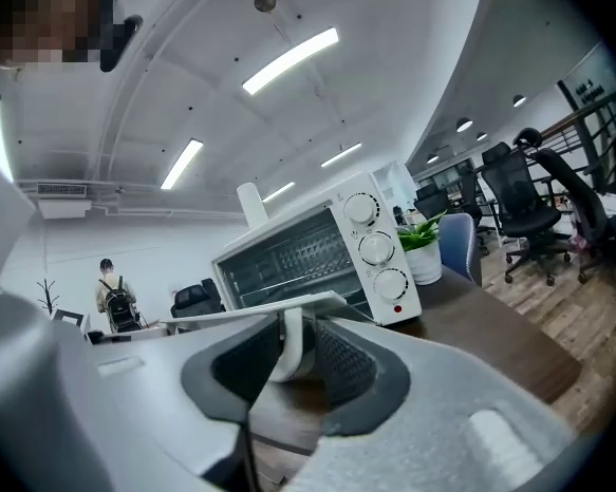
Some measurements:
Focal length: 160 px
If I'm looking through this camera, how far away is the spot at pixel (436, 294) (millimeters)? 269 mm.
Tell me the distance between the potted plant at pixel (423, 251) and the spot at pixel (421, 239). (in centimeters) 3.3 cm.
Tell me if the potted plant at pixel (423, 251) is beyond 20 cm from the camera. Yes.
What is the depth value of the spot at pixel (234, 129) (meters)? 2.495 m.
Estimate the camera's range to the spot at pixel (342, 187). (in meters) 0.225 m.
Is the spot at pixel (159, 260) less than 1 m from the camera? No.
